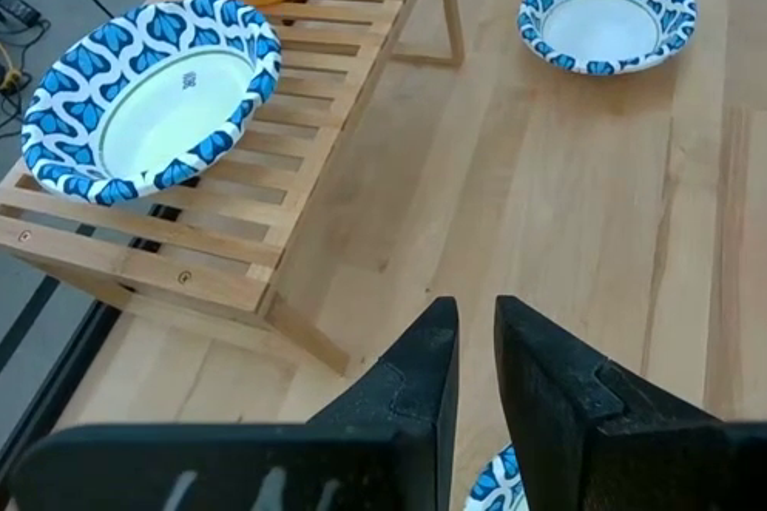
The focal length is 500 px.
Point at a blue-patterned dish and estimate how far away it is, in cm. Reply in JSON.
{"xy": [148, 94], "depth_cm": 39.4}
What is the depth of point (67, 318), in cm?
150.2
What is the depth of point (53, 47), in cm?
215.5
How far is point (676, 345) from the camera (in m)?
0.402
